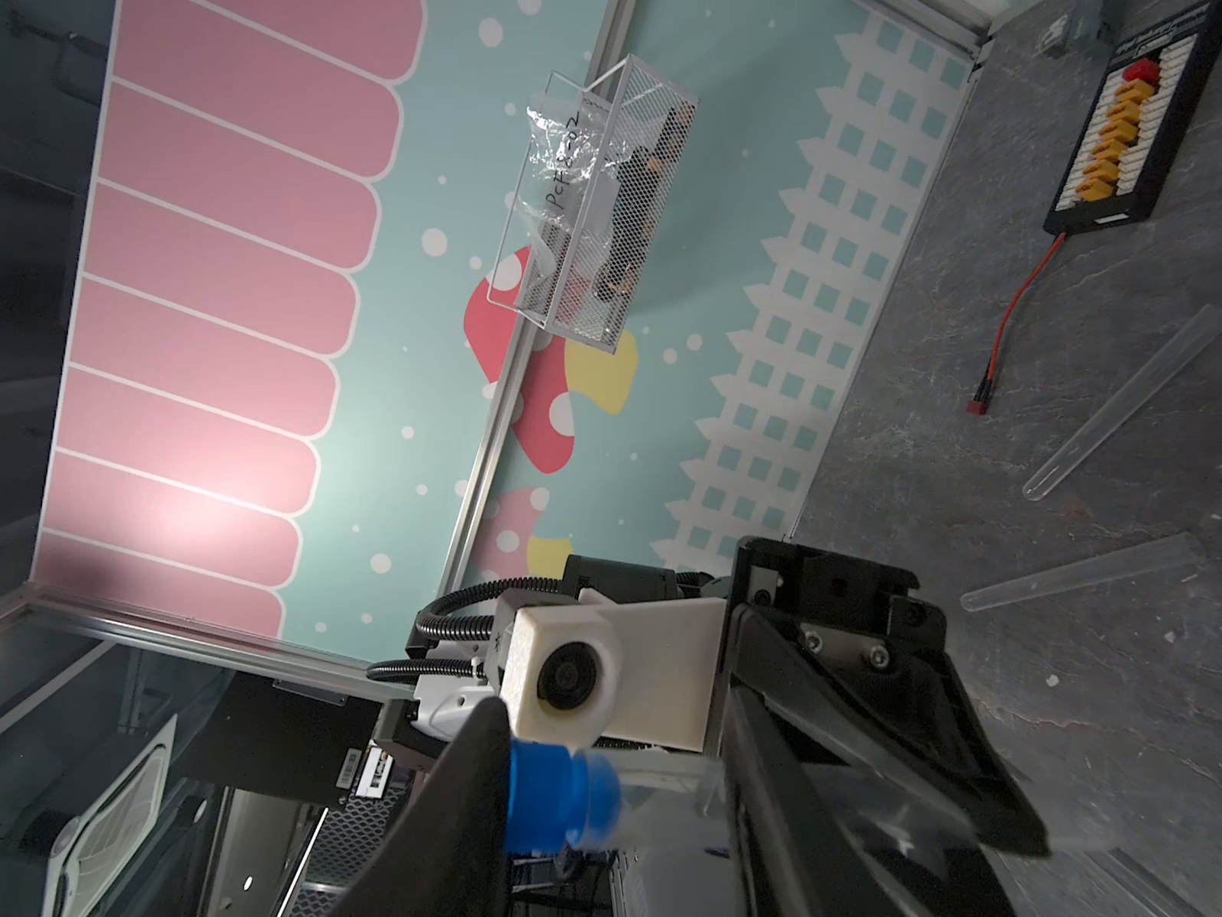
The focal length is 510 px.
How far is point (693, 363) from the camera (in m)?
0.708
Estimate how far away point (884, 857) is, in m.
0.114
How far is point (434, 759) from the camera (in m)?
0.465
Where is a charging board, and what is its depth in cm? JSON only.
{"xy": [1151, 87], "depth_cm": 37.9}
